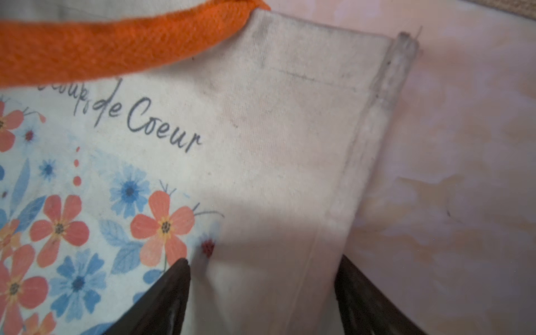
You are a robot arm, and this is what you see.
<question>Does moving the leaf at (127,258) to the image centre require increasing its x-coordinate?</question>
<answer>yes</answer>
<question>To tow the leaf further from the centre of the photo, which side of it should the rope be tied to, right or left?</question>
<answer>left</answer>
